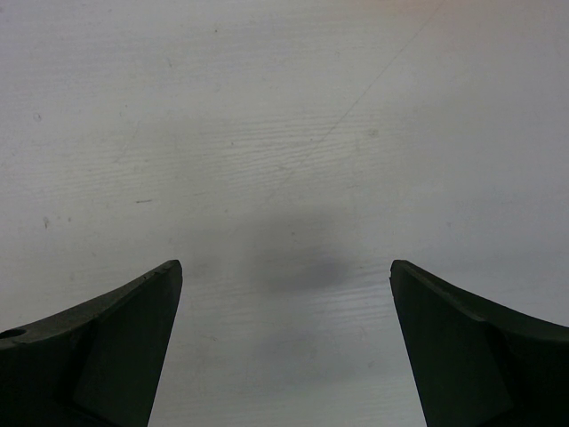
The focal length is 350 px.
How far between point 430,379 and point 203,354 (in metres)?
0.16

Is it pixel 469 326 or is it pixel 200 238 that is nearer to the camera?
pixel 469 326

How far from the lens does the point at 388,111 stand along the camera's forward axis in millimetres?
211

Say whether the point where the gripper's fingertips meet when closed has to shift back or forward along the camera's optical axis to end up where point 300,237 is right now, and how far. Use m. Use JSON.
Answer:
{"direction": "forward", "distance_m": 0.067}

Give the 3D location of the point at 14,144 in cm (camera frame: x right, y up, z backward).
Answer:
(-16.8, 4.5, -21.0)

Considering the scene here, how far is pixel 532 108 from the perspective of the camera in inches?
8.33

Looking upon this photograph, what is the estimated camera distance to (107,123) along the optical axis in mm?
210

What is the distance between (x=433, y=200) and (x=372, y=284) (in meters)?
0.06

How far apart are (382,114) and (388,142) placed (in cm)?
1.7

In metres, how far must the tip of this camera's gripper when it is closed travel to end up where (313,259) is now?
0.07

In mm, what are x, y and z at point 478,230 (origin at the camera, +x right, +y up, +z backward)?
(117, -7, -218)

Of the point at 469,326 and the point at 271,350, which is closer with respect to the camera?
the point at 469,326

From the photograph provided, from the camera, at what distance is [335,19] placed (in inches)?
8.07

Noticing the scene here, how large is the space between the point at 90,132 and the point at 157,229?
0.233ft

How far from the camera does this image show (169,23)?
204 millimetres

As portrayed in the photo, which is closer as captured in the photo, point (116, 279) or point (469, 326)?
point (469, 326)

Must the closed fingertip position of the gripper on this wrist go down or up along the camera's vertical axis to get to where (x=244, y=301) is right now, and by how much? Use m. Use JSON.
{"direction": "down", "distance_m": 0.033}

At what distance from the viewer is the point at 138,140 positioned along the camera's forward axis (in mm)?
211

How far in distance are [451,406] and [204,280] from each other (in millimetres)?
158

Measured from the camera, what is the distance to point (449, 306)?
9.5cm

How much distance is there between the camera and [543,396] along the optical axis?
2.43 inches

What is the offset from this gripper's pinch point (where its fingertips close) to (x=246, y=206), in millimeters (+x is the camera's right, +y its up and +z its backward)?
(-26, 25, -66)

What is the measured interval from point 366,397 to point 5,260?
0.804 ft

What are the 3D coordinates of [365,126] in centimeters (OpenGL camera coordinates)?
(4.5, 5.6, -21.2)

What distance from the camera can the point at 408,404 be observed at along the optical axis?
0.745 ft
